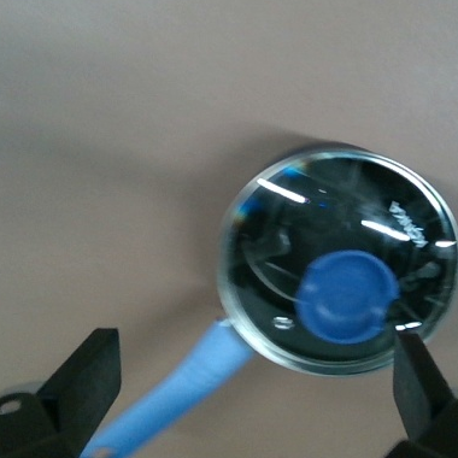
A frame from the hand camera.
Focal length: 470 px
Relative to the gripper, the lid at (340, 256) is on the right.
The gripper's vertical error to the lid at (340, 256), expressed in its own frame, is 0.7 cm up.
Depth-wise, along the approach, the lid at (340, 256) lies in front of the fingers by 12.1 cm.
